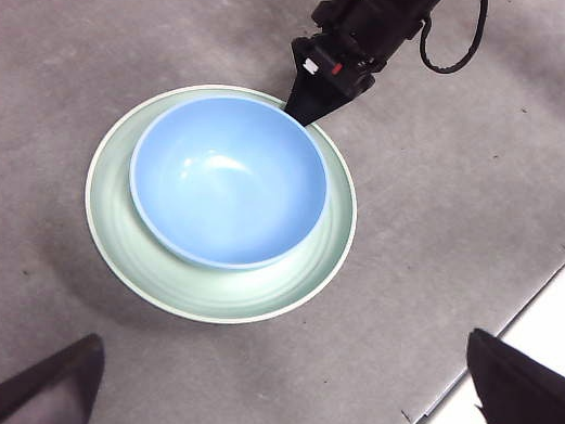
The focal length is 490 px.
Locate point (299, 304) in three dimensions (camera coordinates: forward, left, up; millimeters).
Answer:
(336, -12, -63)

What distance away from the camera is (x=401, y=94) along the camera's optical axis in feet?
1.62

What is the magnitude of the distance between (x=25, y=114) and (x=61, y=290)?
0.16 metres

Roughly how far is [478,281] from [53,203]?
33.9 centimetres

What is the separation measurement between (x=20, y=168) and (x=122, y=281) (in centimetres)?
12.5

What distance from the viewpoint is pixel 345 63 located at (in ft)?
1.26

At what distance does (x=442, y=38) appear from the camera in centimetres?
55.4

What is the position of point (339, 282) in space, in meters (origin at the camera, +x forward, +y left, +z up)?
(0.380, -0.045, -0.055)

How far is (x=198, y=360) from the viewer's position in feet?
1.09

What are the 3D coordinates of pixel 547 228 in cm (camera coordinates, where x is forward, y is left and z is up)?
(44.0, -23.7, -1.5)

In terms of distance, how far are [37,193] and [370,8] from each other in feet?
0.93

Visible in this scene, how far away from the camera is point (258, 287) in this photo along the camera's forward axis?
347 mm

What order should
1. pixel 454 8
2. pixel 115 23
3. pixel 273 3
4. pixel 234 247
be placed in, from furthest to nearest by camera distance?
pixel 454 8, pixel 273 3, pixel 115 23, pixel 234 247

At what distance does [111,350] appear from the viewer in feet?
1.07

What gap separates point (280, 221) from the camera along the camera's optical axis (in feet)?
1.24

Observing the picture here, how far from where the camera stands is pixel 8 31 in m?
0.46

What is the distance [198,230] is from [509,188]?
0.948 ft

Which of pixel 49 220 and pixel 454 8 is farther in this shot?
pixel 454 8

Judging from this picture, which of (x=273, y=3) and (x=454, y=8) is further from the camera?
(x=454, y=8)

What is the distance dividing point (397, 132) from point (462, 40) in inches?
6.85

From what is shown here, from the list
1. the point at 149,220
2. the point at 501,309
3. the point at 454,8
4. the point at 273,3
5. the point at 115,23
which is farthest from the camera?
the point at 454,8

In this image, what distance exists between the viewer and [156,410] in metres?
0.31

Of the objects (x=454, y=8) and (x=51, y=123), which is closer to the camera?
(x=51, y=123)
